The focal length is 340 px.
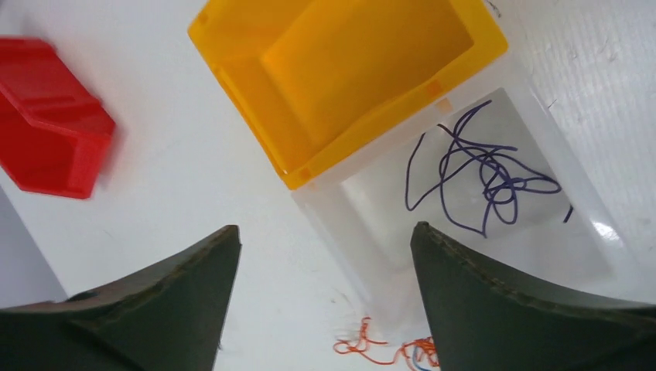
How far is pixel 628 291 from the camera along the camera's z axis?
0.716 ft

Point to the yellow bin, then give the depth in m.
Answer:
(348,69), 0.249 m

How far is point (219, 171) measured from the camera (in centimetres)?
34.7

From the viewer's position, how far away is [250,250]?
365 mm

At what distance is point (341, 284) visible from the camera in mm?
324

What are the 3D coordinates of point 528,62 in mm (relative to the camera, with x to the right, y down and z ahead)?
(122, -77, 202)

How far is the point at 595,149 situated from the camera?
0.201m

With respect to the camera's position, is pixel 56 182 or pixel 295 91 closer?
pixel 295 91

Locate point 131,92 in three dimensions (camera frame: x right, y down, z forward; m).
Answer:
(-0.218, -0.107, 0.368)

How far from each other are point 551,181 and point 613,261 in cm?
6.6

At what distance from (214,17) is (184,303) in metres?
0.173

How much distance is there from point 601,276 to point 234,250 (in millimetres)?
240

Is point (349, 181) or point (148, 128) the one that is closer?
point (349, 181)

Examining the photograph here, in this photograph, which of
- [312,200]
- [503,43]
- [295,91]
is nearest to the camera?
[503,43]

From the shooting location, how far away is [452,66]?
0.498ft

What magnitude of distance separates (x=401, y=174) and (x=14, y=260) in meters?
0.781

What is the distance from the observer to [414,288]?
0.289m

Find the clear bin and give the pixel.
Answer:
[589,233]

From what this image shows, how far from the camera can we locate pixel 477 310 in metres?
0.083
